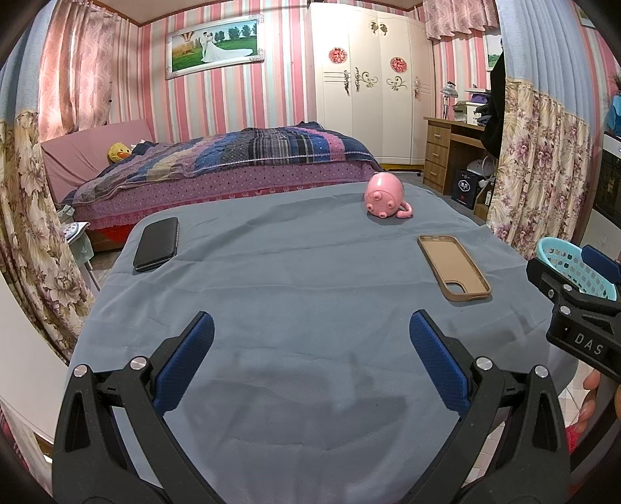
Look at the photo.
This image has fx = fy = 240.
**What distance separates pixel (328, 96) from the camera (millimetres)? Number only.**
2235

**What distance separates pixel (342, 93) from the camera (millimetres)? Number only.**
2234

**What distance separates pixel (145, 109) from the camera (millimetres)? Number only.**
2303

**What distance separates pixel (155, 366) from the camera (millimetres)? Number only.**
61

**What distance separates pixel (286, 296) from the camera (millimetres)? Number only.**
275

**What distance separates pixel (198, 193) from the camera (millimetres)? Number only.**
1208

